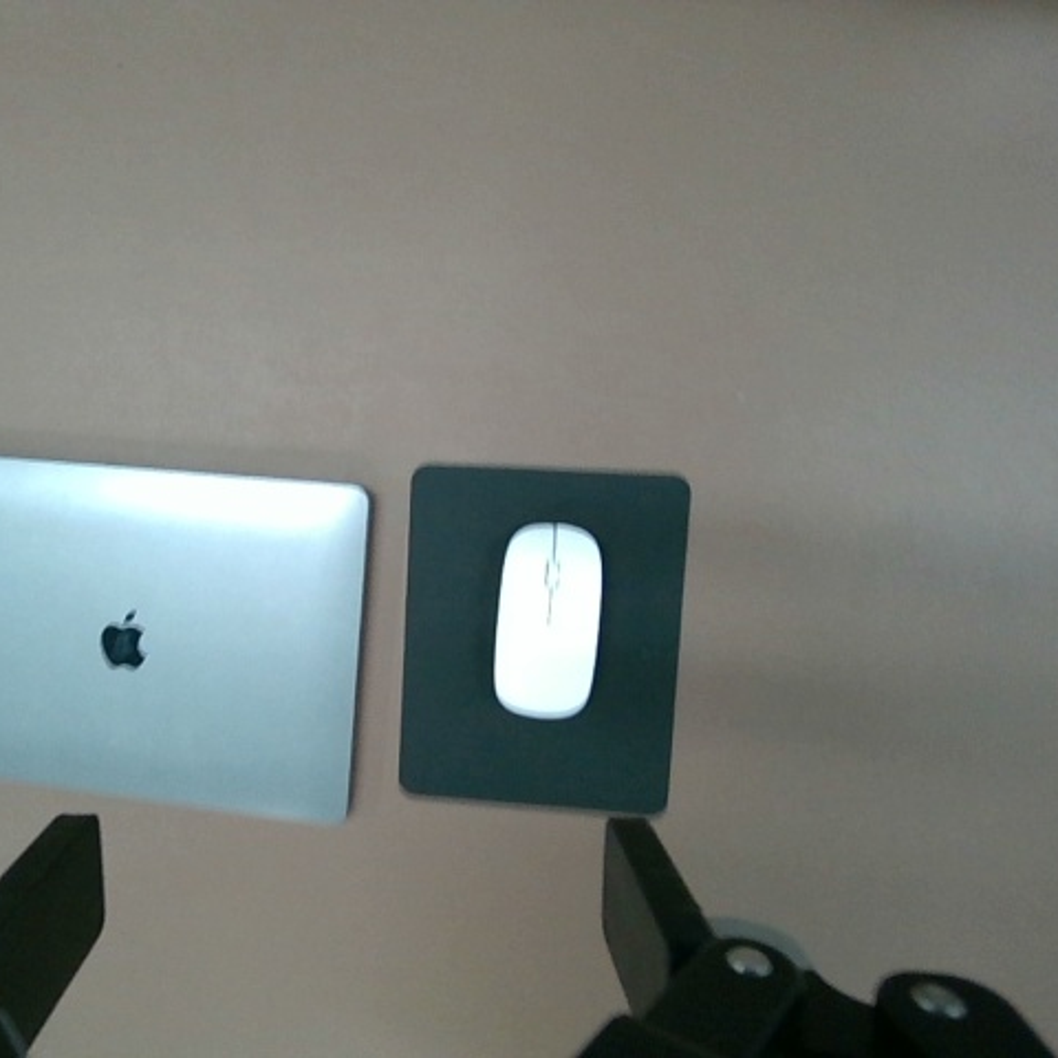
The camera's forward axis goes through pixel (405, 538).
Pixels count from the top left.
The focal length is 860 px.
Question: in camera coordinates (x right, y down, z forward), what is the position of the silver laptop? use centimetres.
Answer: -17.8, 5.8, 54.3

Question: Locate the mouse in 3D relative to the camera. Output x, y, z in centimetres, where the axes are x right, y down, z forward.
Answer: 8.7, 2.0, 50.0

